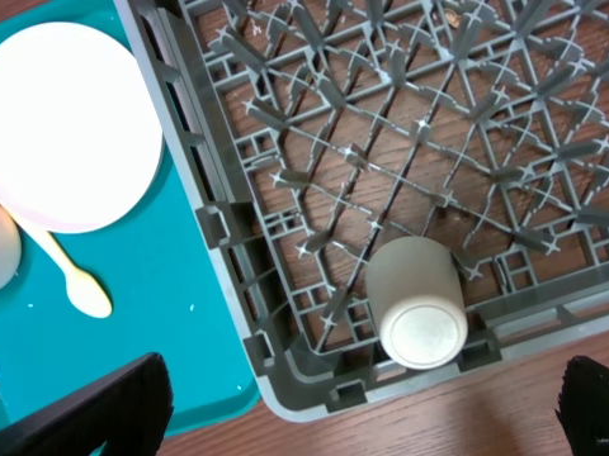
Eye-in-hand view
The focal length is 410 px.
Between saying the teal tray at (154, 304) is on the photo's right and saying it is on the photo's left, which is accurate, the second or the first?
the second
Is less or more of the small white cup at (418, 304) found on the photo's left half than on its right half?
less
